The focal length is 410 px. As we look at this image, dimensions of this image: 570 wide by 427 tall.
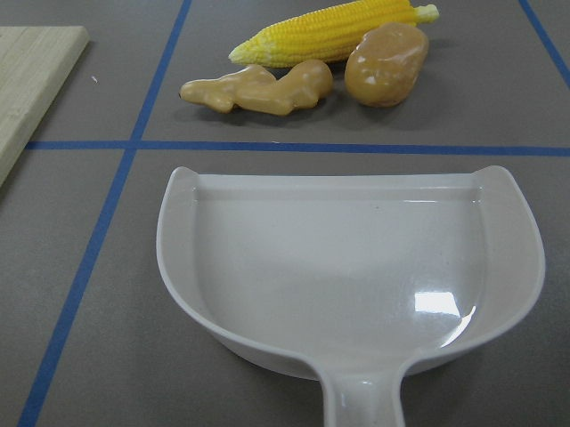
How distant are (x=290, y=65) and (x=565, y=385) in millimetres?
321

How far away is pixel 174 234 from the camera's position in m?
0.28

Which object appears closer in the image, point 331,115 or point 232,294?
point 232,294

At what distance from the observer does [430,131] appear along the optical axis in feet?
1.16

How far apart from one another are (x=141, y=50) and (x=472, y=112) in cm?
33.6

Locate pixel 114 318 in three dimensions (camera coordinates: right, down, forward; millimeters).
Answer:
(-108, 65, 261)

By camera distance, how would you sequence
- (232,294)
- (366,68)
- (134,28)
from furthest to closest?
1. (134,28)
2. (366,68)
3. (232,294)

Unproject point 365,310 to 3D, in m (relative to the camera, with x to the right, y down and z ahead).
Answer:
(0.050, 0.058, 0.257)

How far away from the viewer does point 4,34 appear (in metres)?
0.43

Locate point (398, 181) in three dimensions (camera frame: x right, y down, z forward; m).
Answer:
(0.086, -0.027, 0.315)

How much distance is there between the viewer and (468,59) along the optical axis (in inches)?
16.12

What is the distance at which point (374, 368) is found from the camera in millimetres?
228

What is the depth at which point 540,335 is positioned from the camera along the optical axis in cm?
24.6

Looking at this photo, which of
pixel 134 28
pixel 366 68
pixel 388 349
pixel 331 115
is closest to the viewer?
pixel 388 349

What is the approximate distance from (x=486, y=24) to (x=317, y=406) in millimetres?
430

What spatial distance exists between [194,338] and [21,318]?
4.46 inches

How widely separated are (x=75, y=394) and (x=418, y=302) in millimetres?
209

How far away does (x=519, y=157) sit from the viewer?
1.083 feet

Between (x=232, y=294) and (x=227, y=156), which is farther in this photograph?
(x=227, y=156)

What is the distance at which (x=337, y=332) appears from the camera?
0.818 ft

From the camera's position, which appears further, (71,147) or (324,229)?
(71,147)

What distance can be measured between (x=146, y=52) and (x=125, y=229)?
227mm

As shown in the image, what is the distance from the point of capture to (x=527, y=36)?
43.0 cm
